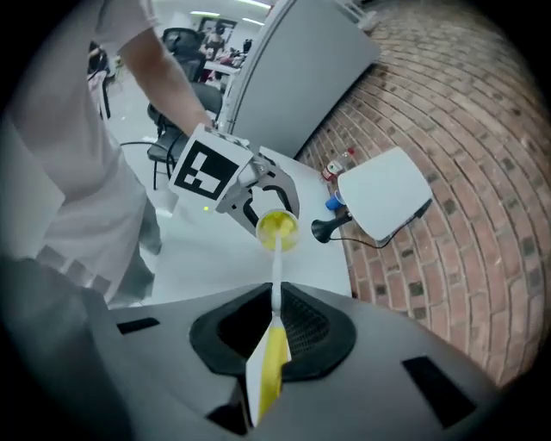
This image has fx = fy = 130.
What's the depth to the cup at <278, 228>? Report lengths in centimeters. Roughly 22 cm.
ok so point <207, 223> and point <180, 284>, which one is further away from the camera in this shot Point <207, 223>, by depth.
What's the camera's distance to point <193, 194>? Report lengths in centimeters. 13 cm, roughly.
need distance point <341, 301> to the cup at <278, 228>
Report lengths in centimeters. It comes to 16 cm.
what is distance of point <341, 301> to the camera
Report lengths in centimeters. 7 cm from the camera.
